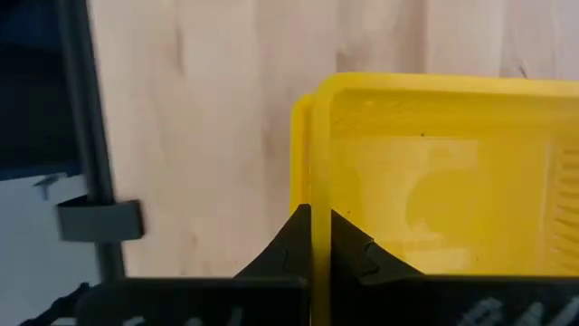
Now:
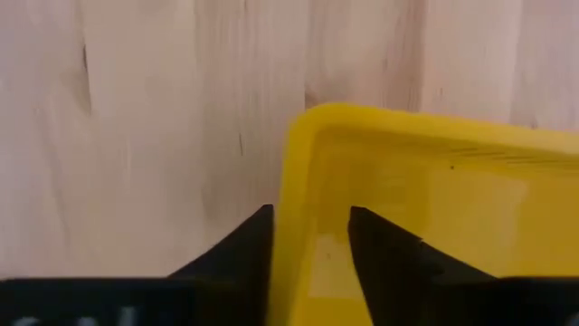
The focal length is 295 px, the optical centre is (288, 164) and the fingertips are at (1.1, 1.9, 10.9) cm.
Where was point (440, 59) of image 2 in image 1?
[440, 23]
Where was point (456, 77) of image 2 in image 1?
[454, 36]
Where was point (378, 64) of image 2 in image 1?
[391, 29]
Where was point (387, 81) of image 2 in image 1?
[399, 42]
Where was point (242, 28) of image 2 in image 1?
[288, 10]
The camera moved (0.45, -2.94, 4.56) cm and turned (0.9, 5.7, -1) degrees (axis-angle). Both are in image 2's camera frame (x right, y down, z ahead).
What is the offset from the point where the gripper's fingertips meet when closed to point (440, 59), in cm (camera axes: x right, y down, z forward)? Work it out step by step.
In image 1: (440, 23)
Lens distortion: small
With the camera's turn undone = (440, 23) rotated by (-0.9, -5.7, 1) degrees = (406, 37)
Disparity in x = 406 - 440 = -34 px
Pixels from centre = 406 - 288 = 118 px
Depth = (focal length * move right - pixels from centre * move ahead) / disparity = (295 * 0.45 - 118 * 4.56) / (-34) = (132.75 - 538.08) / (-34) = -405.33 / (-34) = 11.9 cm
Right of the camera = (x - centre x) * depth / focal length = (440 - 288) * 11.9 / 295 = 6.1 cm
Down from the camera = (y - centre y) * depth / focal length = (59 - 164) * 11.9 / 295 = -4.2 cm
From the fingertips = (right, down, depth) - fingertips = (6.1, -4.2, 11.9) - (1.1, 1.9, 10.9) = (5.0, -6.1, 1.0) cm
Between the fingers? no
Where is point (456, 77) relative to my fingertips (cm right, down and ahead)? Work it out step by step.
In image 1: (454, 36)
Lens distortion: small
With the camera's turn undone = (454, 36) rotated by (-0.9, -5.7, 1) degrees = (418, 50)
Disparity in x = 418 - 456 = -38 px
Pixels from centre = 418 - 288 = 130 px
Depth = (focal length * move right - pixels from centre * move ahead) / disparity = (295 * 0.45 - 130 * 4.56) / (-38) = (132.75 - 592.8) / (-38) = -460.05 / (-38) = 12.1 cm
Right of the camera = (x - centre x) * depth / focal length = (456 - 288) * 12.1 / 295 = 6.9 cm
Down from the camera = (y - centre y) * depth / focal length = (77 - 164) * 12.1 / 295 = -3.6 cm
From the fingertips = (right, down, depth) - fingertips = (6.9, -3.6, 12.1) - (1.1, 1.9, 10.9) = (5.8, -5.5, 1.2) cm
Between the fingers? no
